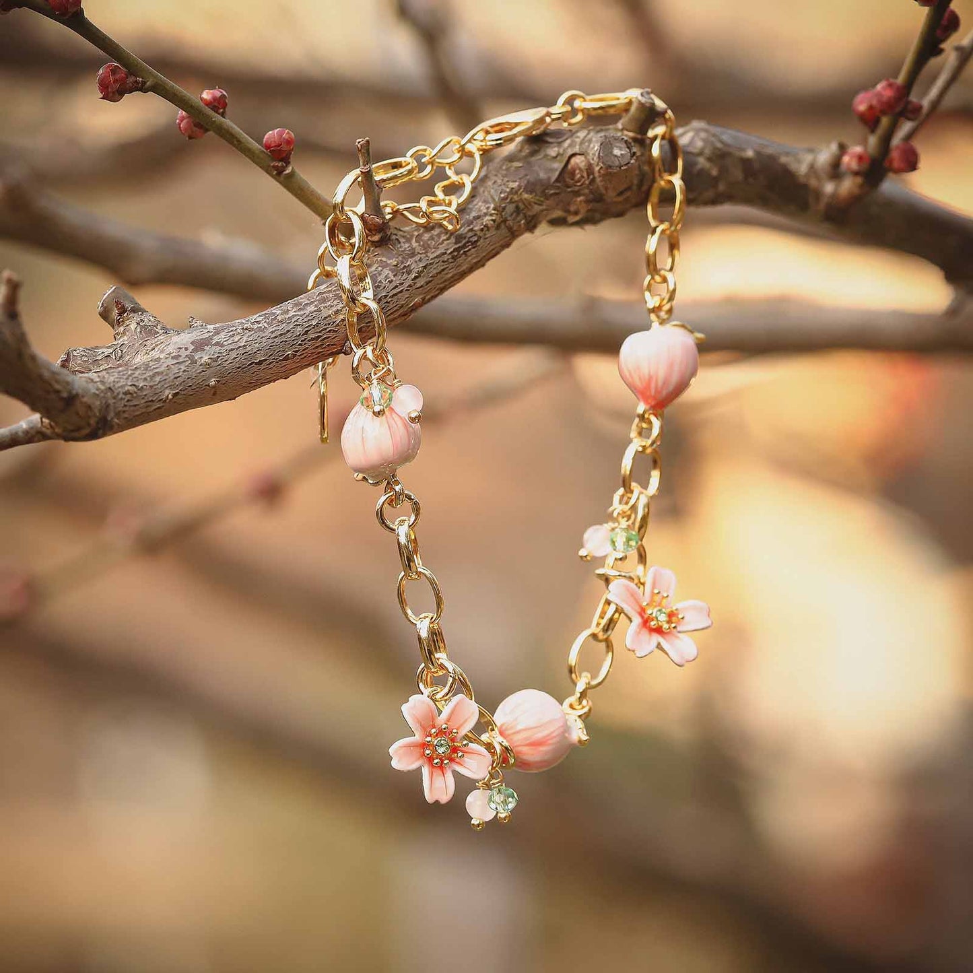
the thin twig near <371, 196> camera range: 0.16 meters
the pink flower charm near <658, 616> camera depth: 0.18 meters
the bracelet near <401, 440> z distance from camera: 0.17 meters
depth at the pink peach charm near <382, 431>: 0.17 meters
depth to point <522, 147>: 0.18 meters
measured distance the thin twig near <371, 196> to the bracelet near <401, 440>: 0.03 meters
